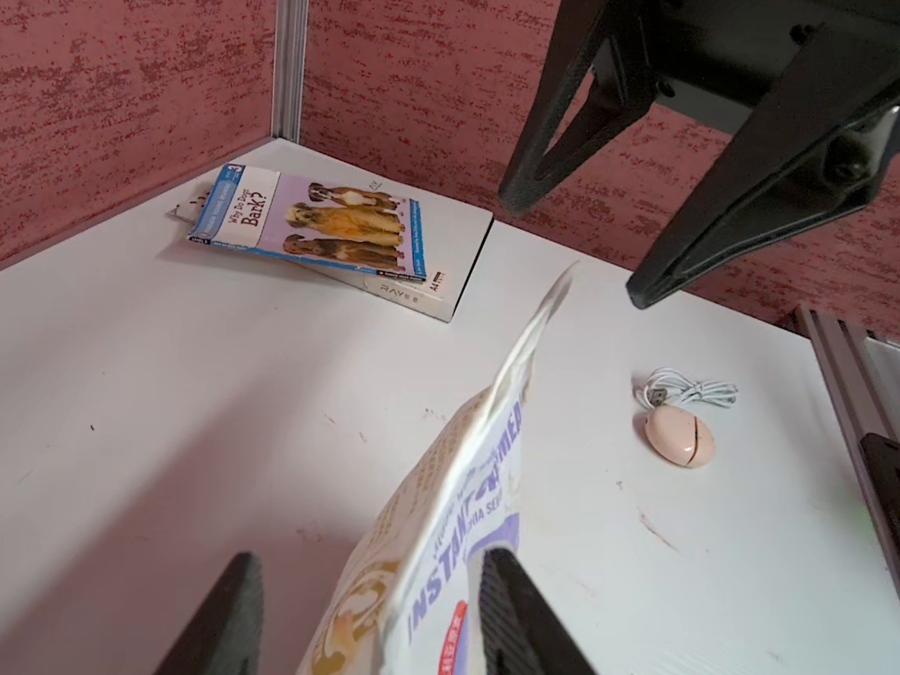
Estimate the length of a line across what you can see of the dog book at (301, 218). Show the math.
Physical size ≈ 22.8 cm
Edge pixels: (206, 201), (423, 241)
Size in pixels = √((423 - 206)² + (241 - 201)²) = 221 px
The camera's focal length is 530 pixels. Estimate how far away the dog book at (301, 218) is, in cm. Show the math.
Distance from the camera = focal length · physical size / size in pixels = 530 · 22.8 / 221 = 54.7 cm
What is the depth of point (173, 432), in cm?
36.3
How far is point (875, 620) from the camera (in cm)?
34.0
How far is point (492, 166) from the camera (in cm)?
74.2
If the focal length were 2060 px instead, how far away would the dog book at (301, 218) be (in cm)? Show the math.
Distance from the camera = focal length · physical size / size in pixels = 2060 · 22.8 / 221 = 212.5 cm
